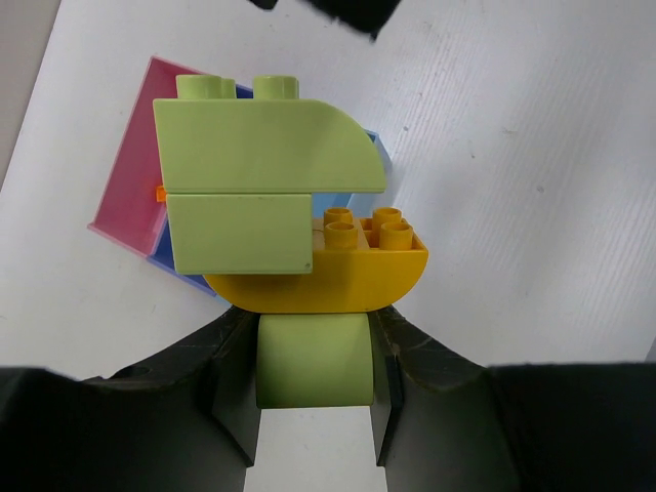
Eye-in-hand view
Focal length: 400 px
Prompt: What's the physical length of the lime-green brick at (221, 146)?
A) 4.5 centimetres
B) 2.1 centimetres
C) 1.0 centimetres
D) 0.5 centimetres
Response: A

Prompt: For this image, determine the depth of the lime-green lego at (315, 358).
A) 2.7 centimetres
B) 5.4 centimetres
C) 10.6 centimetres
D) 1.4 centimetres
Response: C

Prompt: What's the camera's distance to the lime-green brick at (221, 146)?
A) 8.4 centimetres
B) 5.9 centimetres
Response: A

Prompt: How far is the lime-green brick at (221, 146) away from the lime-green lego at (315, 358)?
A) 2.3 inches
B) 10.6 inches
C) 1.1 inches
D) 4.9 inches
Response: A

